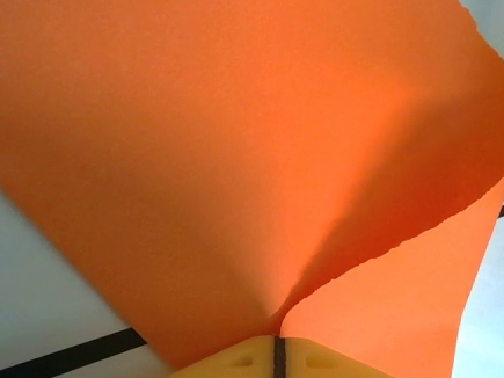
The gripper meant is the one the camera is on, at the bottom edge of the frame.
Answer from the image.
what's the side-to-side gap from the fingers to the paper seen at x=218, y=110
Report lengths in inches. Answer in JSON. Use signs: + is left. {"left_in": 0.4}
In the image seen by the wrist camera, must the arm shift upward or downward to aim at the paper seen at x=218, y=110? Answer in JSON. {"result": "up"}
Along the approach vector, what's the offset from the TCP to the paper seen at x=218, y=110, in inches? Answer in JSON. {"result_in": 0.5}
